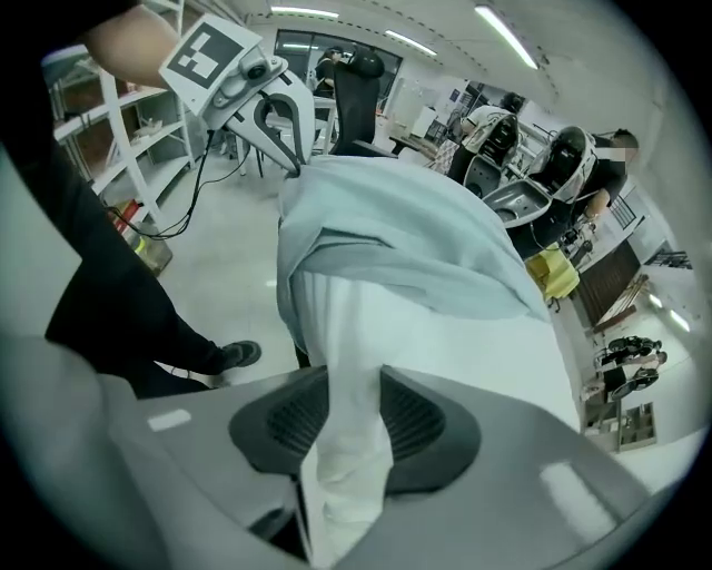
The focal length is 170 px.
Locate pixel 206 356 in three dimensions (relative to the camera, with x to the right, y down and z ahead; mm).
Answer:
(-572, 274, 486)

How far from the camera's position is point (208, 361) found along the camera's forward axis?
0.49m

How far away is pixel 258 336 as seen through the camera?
0.76m

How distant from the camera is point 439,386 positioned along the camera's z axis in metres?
0.07

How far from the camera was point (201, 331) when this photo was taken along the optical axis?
683 millimetres

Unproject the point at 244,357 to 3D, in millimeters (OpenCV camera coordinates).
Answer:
(-507, 330, 645)

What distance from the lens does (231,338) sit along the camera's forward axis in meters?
0.72

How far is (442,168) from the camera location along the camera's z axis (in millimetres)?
2074

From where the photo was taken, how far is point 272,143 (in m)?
0.14

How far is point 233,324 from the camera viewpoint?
2.467ft

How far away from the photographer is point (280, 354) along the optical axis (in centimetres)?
75.3
